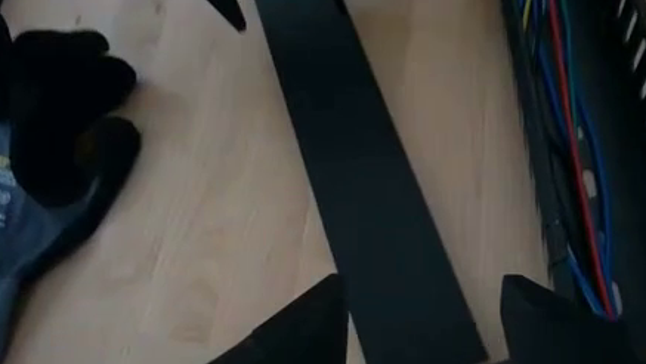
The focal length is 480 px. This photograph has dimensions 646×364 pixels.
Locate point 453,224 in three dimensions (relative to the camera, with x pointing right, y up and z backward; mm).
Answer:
(60, -19, -215)

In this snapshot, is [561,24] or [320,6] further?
[320,6]

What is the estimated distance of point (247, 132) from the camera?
281mm

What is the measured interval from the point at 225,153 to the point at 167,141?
43 mm

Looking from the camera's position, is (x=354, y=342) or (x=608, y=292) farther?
(x=354, y=342)

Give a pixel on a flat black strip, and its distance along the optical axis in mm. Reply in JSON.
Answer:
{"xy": [368, 196], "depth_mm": 236}

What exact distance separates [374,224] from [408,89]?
2.93 inches

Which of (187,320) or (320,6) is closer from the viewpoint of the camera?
(187,320)

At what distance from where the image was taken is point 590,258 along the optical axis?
0.18 metres

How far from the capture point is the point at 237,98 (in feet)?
0.96

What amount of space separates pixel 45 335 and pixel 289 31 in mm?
223

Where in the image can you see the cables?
(578, 170)

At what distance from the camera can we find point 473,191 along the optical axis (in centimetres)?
21.6

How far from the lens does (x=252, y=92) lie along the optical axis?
0.956ft

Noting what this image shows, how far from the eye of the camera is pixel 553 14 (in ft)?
0.73

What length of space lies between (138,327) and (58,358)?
2.10 inches

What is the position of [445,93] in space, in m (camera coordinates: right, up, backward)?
(0.063, 0.045, -0.241)

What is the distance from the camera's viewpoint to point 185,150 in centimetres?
29.5

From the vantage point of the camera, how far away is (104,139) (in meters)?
0.30
